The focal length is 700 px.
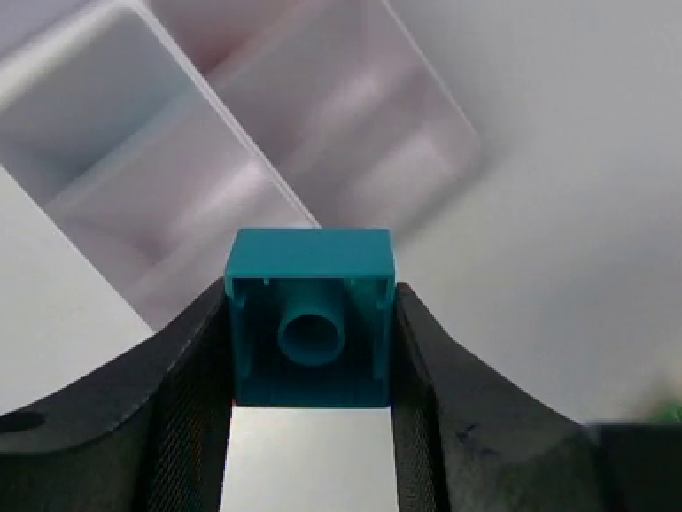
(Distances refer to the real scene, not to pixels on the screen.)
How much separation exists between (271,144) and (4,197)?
7.97 inches

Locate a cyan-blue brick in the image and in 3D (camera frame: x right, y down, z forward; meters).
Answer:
(310,341), at (-0.006, 0.016, 0.131)

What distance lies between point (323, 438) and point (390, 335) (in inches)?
11.78

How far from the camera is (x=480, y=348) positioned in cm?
41.3

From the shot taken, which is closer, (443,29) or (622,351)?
(622,351)

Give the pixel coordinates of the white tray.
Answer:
(220, 108)

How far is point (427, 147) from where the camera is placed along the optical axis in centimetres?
42.4

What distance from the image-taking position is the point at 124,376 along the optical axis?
0.303 ft

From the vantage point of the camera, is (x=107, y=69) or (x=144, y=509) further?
(x=107, y=69)

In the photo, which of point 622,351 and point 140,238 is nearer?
point 140,238

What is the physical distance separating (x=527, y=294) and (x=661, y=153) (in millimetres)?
122

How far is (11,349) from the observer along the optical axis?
44.0 cm

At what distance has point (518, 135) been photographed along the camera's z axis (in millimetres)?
432

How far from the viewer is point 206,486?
0.11 metres

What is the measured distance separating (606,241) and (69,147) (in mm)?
308

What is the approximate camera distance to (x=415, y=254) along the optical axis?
425 millimetres

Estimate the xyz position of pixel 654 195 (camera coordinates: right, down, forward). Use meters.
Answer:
(0.190, -0.037, 0.417)

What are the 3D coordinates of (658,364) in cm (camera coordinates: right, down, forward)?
(18.3, 6.2, 40.2)

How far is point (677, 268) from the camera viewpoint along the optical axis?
409mm
